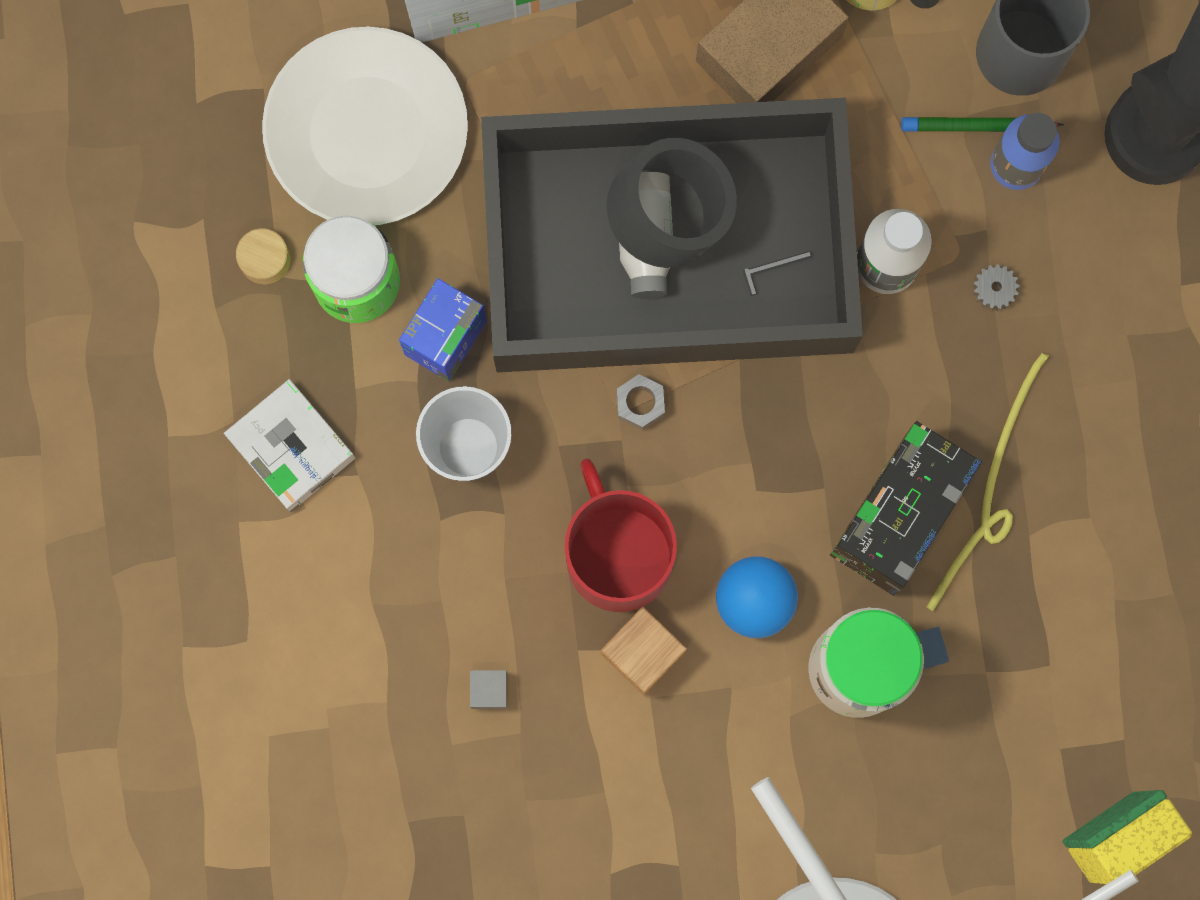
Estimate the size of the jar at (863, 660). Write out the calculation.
Actual size: about 7.8 cm
Opposite edges: (834, 624), (898, 703)
Size in pixels = sqrt((898 - 834)^2 + (703 - 624)^2) = 102 px
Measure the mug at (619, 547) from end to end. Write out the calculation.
Actual size: about 9.7 cm
Opposite edges: (607, 610), (631, 492)
Size in pixels = sqrt((631 - 607)^2 + (610 - 492)^2) = 120 px
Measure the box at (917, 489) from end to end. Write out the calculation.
Actual size: about 13.0 cm
Opposite edges: (863, 576), (948, 441)
Size in pixels = sqrt((948 - 863)^2 + (576 - 441)^2) = 160 px
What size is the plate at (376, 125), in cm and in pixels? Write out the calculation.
Actual size: about 17.1 cm
Opposite edges: (264, 113), (466, 135)
Size in pixels = sqrt((466 - 264)^2 + (135 - 113)^2) = 203 px
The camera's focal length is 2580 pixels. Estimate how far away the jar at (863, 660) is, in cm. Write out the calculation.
Distance from the camera = focal length * actual size / size in pixels = 2580 * 7.8 / 102 = 197.3 cm
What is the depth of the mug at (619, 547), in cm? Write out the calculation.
Distance from the camera = focal length * actual size / size in pixels = 2580 * 9.7 / 120 = 208.5 cm
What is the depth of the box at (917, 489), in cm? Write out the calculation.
Distance from the camera = focal length * actual size / size in pixels = 2580 * 13.0 / 160 = 209.6 cm
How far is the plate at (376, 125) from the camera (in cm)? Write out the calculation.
Distance from the camera = focal length * actual size / size in pixels = 2580 * 17.1 / 203 = 217.3 cm
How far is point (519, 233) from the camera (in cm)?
217.6
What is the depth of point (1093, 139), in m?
2.193
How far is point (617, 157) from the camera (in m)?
2.186
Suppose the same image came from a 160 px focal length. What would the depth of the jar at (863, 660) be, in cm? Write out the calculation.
Distance from the camera = focal length * actual size / size in pixels = 160 * 7.8 / 102 = 12.2 cm
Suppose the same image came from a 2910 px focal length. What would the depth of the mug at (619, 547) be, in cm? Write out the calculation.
Distance from the camera = focal length * actual size / size in pixels = 2910 * 9.7 / 120 = 235.2 cm
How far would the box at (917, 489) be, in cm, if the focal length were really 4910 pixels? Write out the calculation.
Distance from the camera = focal length * actual size / size in pixels = 4910 * 13.0 / 160 = 398.9 cm
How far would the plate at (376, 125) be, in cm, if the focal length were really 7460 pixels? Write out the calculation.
Distance from the camera = focal length * actual size / size in pixels = 7460 * 17.1 / 203 = 628.4 cm
